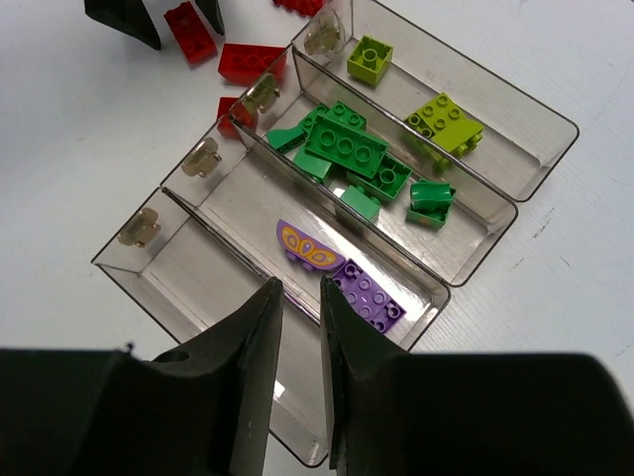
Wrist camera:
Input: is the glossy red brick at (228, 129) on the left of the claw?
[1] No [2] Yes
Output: 2
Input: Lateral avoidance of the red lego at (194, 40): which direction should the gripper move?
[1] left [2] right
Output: 2
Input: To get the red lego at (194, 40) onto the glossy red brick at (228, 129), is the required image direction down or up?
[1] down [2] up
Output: 1
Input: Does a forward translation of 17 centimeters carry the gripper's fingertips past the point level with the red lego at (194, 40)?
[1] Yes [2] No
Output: 2
